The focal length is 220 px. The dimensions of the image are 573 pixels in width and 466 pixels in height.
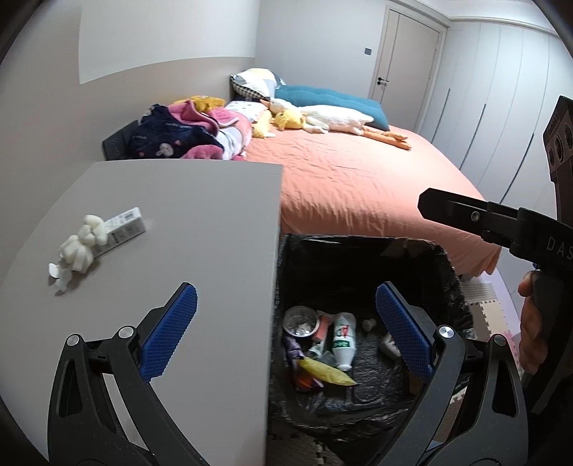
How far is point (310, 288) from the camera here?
47.0 centimetres

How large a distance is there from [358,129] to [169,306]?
5.411 feet

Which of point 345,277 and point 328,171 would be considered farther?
point 328,171

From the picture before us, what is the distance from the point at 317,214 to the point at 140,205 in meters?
0.651

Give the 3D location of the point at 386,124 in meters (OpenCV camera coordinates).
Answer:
(0.871, -0.910, 1.660)

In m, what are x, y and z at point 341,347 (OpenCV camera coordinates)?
(0.113, 0.253, 0.411)

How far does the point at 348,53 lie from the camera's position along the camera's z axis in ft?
6.751

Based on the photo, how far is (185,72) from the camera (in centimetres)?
73.0

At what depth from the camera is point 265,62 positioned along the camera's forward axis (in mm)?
2151

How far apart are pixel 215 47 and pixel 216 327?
4.814 ft

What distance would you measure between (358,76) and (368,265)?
9.241ft

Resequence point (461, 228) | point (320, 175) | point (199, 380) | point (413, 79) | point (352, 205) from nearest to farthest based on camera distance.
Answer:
1. point (461, 228)
2. point (199, 380)
3. point (352, 205)
4. point (320, 175)
5. point (413, 79)

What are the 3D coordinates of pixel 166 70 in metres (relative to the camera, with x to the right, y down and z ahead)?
(-0.462, -0.600, 0.583)

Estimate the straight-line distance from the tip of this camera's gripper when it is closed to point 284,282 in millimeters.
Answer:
284

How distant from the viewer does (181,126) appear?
1.709 feet

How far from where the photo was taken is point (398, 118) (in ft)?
8.529

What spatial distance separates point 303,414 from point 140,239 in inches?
12.38

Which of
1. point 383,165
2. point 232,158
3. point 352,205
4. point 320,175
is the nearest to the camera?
point 232,158

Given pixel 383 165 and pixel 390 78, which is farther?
pixel 390 78

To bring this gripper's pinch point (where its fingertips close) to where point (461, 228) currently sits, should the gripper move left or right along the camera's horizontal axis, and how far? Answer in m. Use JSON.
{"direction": "right", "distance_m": 0.092}

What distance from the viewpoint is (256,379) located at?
6.10 inches

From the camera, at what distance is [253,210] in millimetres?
311

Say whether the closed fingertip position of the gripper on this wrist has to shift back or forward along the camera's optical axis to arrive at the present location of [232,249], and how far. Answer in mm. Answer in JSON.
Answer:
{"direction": "forward", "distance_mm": 125}

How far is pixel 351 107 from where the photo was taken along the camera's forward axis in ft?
5.137

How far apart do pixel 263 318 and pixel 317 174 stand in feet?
2.807

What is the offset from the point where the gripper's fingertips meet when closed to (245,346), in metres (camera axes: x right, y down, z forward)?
(-0.038, 0.072, 0.046)

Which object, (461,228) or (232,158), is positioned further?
(232,158)
